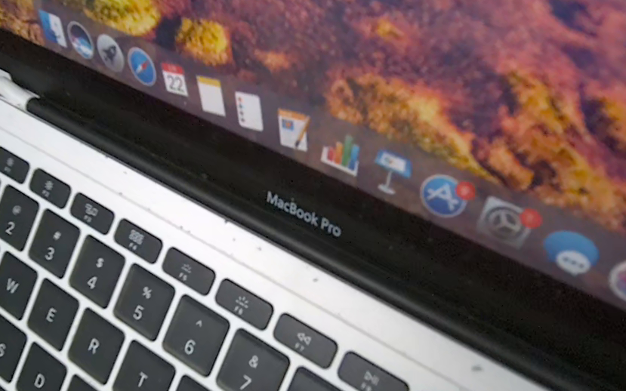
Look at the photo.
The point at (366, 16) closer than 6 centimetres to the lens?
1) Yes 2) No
2) No
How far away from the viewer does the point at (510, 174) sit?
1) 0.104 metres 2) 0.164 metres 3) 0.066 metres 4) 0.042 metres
1) 0.104 metres
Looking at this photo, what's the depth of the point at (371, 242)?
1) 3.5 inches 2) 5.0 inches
2) 5.0 inches
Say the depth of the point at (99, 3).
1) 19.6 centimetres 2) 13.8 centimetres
2) 13.8 centimetres
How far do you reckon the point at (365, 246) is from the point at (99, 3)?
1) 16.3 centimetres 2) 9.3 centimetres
2) 9.3 centimetres
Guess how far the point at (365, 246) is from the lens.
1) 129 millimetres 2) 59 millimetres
1) 129 millimetres
